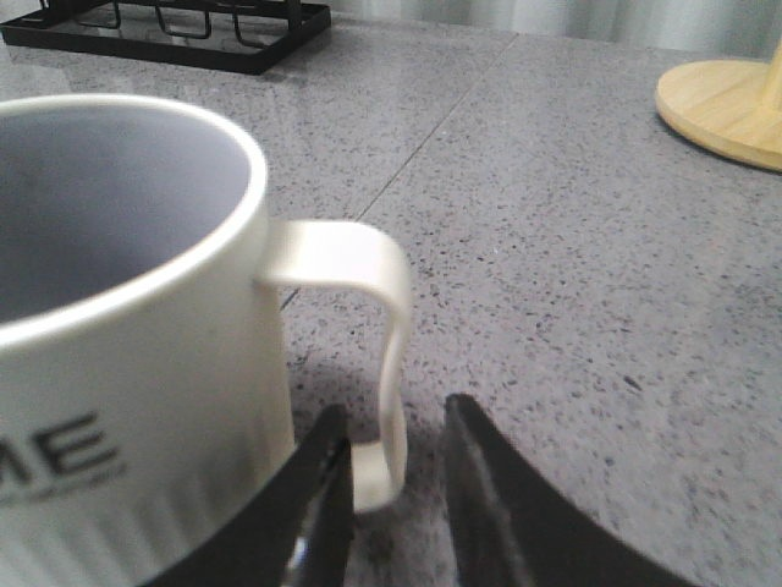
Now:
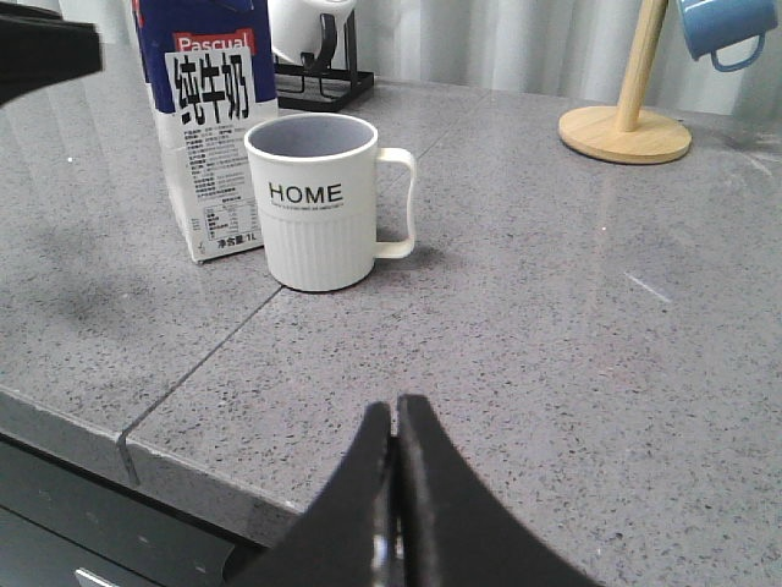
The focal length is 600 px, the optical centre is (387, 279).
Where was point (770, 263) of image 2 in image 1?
out of view
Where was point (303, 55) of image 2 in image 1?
out of view
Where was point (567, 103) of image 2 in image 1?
[646, 55]
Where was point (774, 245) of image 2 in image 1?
out of view
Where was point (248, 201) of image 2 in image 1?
out of view
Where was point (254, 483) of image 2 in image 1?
out of view
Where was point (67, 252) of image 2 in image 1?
out of view
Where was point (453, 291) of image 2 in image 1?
out of view
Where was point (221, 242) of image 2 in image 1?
out of view
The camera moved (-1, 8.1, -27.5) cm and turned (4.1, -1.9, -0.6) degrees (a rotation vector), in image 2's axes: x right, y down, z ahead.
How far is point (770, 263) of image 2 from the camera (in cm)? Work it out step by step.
Match in image 1: out of view, so can't triangulate
Estimated depth ≈ 42.8 cm
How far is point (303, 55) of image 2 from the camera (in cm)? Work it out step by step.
Match in image 1: out of view, so can't triangulate
Estimated depth ≈ 66.7 cm
